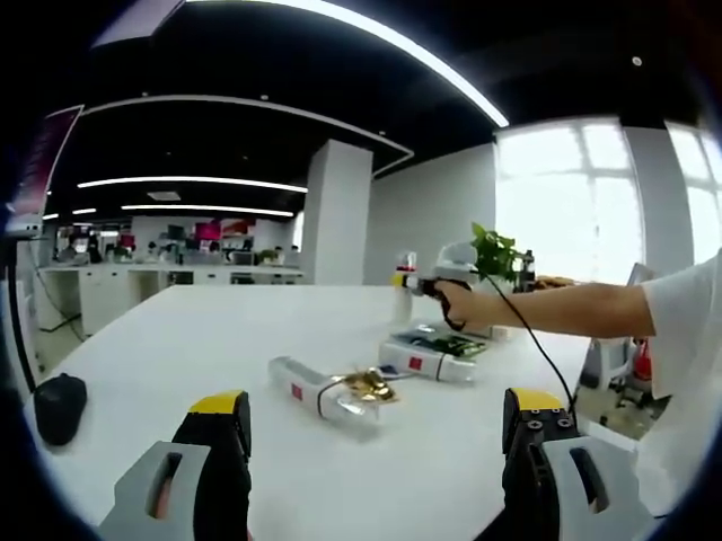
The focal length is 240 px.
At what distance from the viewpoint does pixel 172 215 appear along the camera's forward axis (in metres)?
3.831

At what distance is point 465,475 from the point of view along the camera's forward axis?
0.113 meters

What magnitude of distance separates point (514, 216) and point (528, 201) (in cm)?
24.0

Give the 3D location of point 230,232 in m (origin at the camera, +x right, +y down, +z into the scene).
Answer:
(-3.035, -1.105, 4.415)

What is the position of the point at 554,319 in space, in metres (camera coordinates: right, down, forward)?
(0.255, 0.049, 0.260)

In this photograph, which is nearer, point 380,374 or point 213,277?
point 380,374

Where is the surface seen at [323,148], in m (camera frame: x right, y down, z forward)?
(-0.687, -1.918, 2.933)

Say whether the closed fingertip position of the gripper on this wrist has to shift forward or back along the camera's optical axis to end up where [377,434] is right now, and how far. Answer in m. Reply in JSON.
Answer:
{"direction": "forward", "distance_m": 0.037}

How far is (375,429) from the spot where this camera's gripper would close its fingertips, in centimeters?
7.9

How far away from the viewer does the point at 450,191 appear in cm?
279.4

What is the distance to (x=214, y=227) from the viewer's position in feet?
13.752

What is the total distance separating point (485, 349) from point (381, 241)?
3559 millimetres

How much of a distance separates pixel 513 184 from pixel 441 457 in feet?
9.097

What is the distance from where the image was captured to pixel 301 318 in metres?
0.497

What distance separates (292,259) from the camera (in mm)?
3979

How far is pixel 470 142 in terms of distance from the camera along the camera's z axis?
98.52 inches

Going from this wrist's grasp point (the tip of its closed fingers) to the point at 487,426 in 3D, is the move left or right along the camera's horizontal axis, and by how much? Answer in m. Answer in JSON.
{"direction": "right", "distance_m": 0.106}

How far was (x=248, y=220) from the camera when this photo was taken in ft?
15.058

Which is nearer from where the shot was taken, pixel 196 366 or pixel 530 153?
pixel 196 366

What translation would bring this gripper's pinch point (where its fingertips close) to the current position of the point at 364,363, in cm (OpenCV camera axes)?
(-0.6, 5.3, 17.6)

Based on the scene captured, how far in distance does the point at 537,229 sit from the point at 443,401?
96.01 inches

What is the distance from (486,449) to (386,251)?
365.4 cm

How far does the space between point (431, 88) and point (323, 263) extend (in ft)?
7.877

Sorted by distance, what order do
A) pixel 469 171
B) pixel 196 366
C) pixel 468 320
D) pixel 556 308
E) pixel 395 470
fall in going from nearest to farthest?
1. pixel 395 470
2. pixel 196 366
3. pixel 556 308
4. pixel 468 320
5. pixel 469 171

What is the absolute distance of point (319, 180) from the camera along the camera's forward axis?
9.524ft

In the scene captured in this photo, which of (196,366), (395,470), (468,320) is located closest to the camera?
(395,470)
